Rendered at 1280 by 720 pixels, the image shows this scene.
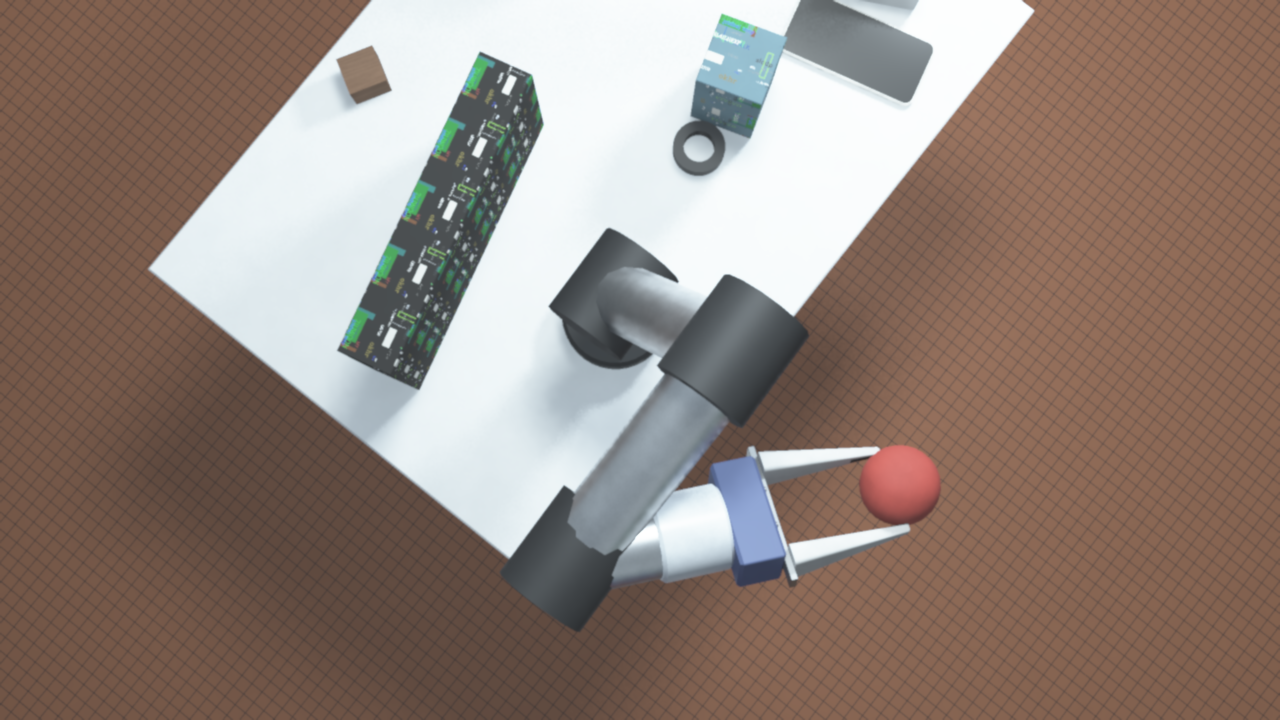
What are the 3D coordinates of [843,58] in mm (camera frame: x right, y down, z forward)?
(212, -314, 1569)

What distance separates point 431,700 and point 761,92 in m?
1.141

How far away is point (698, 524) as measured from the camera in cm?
123.5

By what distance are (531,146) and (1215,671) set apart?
4.368ft

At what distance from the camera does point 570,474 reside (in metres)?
1.536

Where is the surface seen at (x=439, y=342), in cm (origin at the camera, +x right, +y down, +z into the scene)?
(-20.4, -1.8, 153.2)

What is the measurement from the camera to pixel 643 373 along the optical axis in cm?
154.6

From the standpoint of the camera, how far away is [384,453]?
1.537 metres

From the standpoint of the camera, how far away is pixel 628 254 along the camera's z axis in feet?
4.404

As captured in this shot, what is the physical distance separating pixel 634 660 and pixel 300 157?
96.6 centimetres

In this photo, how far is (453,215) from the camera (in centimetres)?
137.0

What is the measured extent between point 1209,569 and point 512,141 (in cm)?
133.5

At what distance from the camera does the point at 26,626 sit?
2195 millimetres

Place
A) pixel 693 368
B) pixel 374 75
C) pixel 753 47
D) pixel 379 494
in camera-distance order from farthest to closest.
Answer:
pixel 379 494, pixel 374 75, pixel 753 47, pixel 693 368

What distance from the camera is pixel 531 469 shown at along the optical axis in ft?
5.039

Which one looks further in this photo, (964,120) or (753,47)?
(964,120)

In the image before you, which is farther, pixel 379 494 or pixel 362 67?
pixel 379 494
